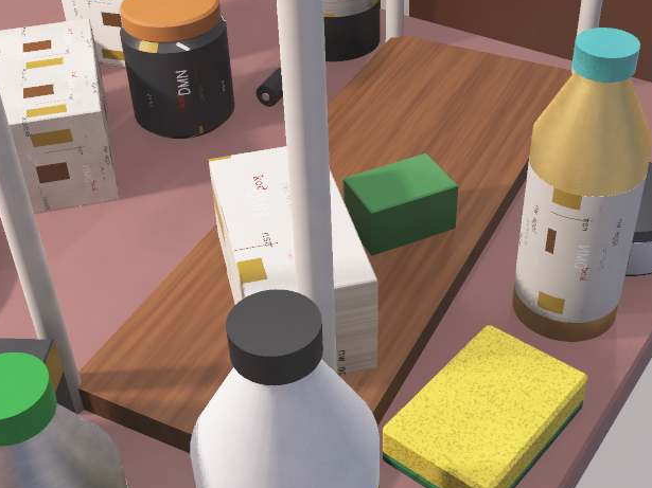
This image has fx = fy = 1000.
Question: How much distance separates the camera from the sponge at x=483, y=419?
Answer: 489 millimetres

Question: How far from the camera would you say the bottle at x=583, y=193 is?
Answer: 497 millimetres

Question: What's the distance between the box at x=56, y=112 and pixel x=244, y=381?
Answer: 370 millimetres

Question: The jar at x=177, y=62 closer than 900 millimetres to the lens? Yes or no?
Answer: Yes

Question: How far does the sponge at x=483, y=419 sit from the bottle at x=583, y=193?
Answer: 123 millimetres

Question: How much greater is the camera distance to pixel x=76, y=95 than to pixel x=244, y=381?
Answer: 331 millimetres

